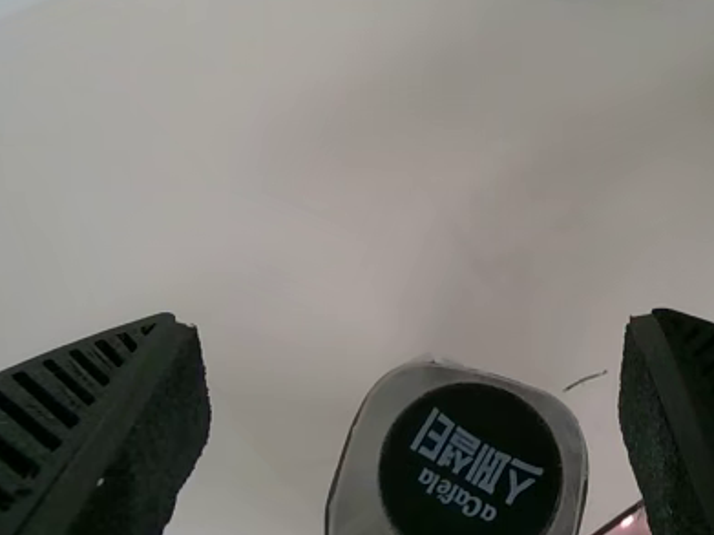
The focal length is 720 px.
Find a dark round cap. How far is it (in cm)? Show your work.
Location: (472, 479)
Opposite edges: (380, 477), (559, 477)
Size in the image = 559 - 380 = 179 px
Real size: about 3.7 cm
Distance from the camera = focal length * real size / size in the image = 720 * 3.7 / 179 = 14.9 cm
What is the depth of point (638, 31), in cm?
39.4
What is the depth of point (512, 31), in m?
0.389
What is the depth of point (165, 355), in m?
0.107
